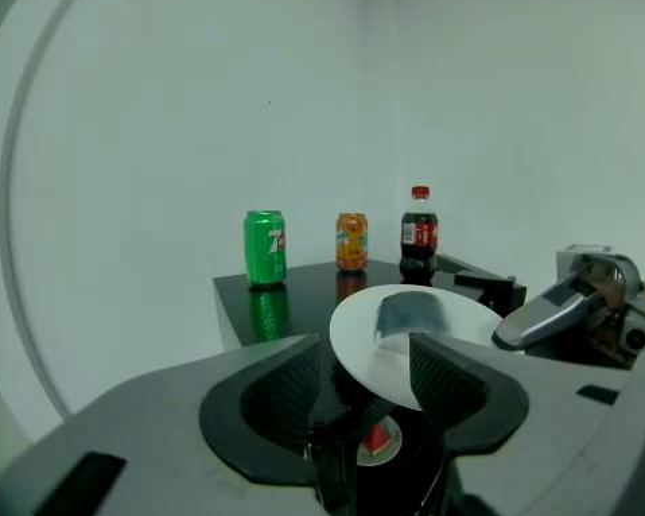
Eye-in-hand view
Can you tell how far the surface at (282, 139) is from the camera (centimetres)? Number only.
44.5
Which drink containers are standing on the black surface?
A green can, an orange can and a bottle with a red cap
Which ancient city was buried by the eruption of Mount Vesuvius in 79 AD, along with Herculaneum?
Pompeii
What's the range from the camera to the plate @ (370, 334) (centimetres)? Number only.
14.7
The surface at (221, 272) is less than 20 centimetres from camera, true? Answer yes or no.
No
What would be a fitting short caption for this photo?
Robot gripper facing a table of drinks
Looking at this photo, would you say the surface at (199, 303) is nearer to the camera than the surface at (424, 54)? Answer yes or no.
Yes
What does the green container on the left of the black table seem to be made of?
It seems to be made of metal, like a typical drink can.
